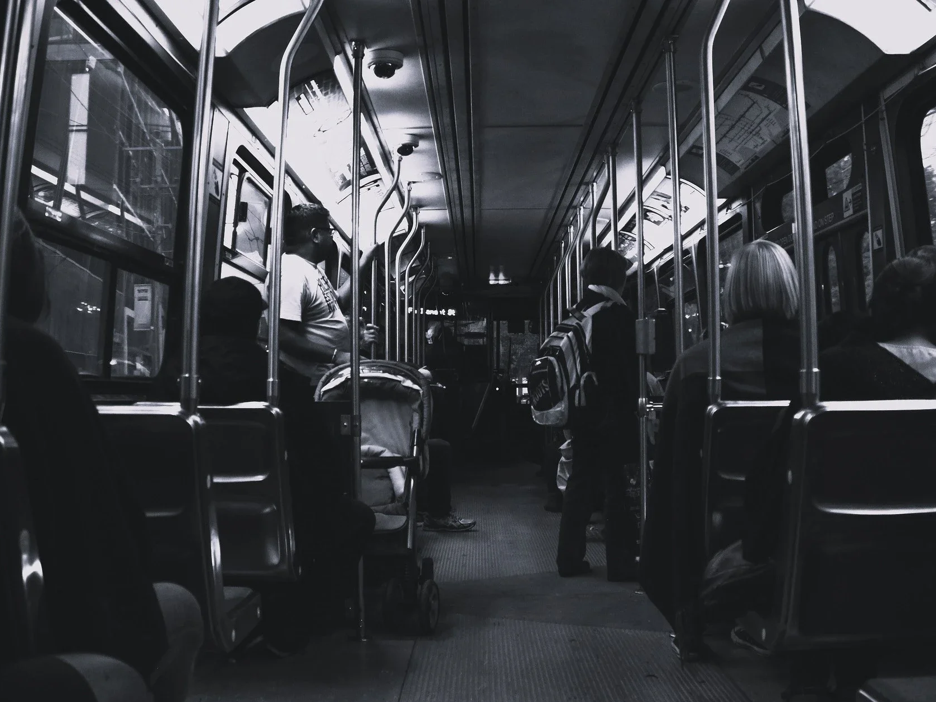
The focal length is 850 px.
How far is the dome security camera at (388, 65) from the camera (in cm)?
435.9
